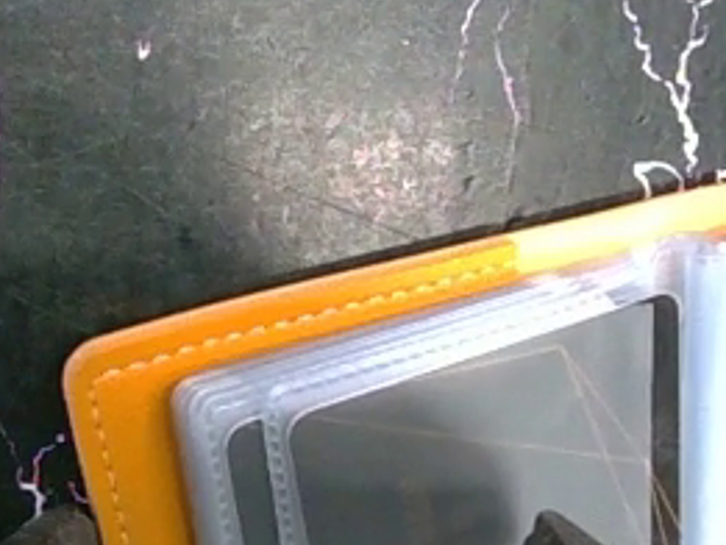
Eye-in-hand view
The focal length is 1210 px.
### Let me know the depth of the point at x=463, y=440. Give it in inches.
5.8 in

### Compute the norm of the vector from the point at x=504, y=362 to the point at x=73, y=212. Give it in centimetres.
5.4 cm

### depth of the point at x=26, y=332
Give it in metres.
0.136 m

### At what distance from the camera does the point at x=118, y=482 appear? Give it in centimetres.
14.0 cm

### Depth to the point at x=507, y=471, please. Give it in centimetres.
15.2 cm

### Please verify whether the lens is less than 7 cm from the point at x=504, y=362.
nope

